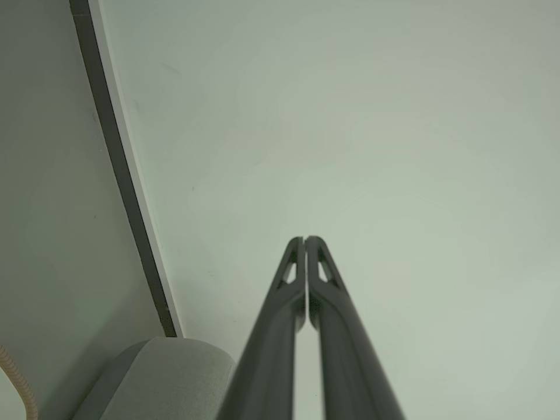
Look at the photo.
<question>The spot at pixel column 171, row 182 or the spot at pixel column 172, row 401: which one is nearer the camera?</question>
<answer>the spot at pixel column 172, row 401</answer>
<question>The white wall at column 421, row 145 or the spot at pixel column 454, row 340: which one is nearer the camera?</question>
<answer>the white wall at column 421, row 145</answer>
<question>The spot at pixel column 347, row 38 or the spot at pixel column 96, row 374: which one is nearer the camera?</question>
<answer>the spot at pixel column 347, row 38</answer>
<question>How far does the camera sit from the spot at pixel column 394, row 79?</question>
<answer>23.8 in</answer>
